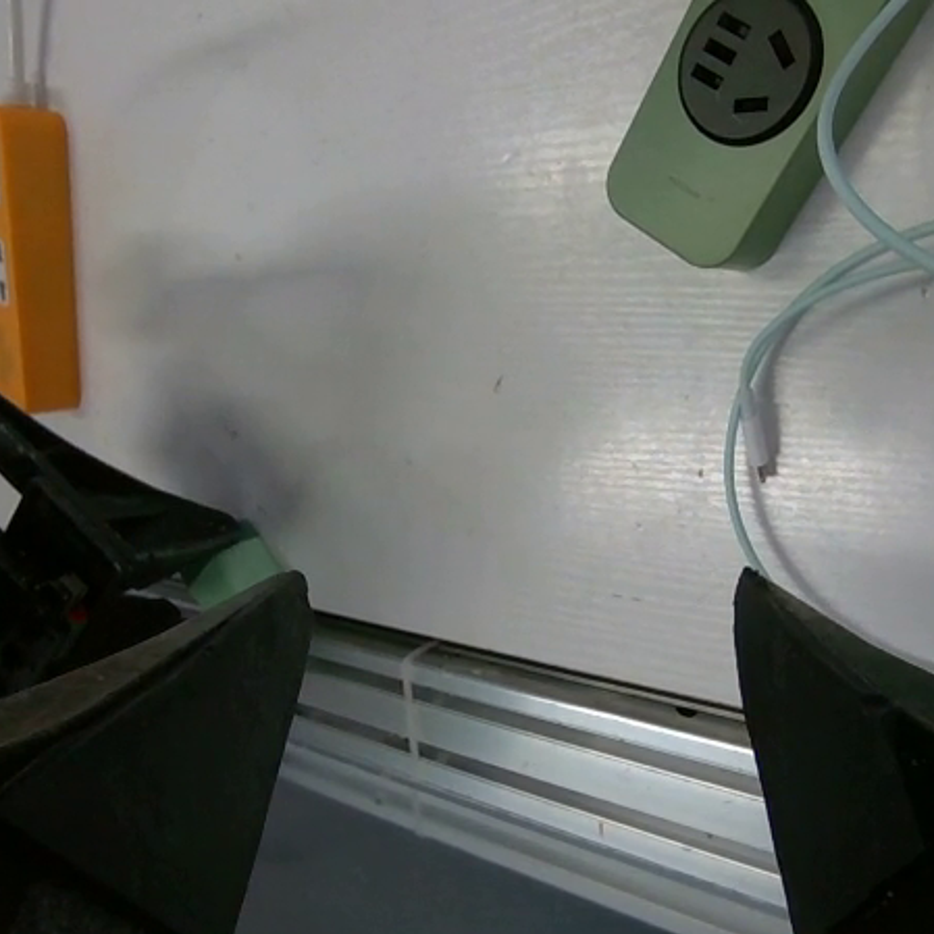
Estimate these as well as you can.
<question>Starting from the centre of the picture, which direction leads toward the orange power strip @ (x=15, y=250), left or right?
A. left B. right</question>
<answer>A</answer>
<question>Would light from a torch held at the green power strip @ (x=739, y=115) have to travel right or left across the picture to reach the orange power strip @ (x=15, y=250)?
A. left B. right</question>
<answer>A</answer>
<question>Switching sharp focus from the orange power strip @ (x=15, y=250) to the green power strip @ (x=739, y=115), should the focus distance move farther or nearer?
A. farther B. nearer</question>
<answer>B</answer>
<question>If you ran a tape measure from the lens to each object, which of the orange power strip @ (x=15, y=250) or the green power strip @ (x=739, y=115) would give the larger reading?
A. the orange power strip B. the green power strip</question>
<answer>A</answer>
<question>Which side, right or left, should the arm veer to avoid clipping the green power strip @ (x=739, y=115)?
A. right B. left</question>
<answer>B</answer>
